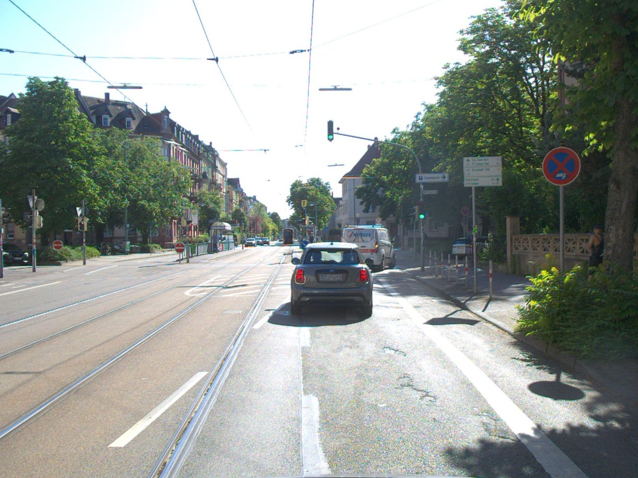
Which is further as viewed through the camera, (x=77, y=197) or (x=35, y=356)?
(x=77, y=197)

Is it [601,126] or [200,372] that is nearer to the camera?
[200,372]

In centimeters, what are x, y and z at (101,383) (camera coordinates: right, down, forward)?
(-225, 143, 678)

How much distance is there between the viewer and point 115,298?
1662cm

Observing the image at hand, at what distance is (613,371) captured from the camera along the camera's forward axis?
7.34 meters

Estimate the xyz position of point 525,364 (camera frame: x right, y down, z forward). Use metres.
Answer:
(2.53, 1.47, 7.81)

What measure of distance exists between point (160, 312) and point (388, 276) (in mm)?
13041

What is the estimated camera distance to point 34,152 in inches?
1873

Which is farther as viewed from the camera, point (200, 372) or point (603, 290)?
point (603, 290)

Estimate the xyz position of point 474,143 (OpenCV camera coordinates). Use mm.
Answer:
(8520, -4983, 35079)

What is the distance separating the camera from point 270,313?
1260 cm

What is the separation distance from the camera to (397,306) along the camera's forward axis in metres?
14.4

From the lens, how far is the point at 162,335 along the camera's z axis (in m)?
10.0

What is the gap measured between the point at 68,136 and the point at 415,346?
45.9 meters

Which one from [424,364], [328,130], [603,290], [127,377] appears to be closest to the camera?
[127,377]

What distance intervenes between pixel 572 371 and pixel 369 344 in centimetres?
284

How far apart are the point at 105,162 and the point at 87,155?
194 inches

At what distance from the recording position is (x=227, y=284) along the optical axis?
20.3 metres

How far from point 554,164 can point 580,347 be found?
3416 mm

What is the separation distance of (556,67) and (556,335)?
3.69 m

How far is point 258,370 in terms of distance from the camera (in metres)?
7.25

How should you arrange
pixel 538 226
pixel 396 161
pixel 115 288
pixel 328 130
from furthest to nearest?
pixel 396 161
pixel 328 130
pixel 538 226
pixel 115 288

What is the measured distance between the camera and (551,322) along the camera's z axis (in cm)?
901
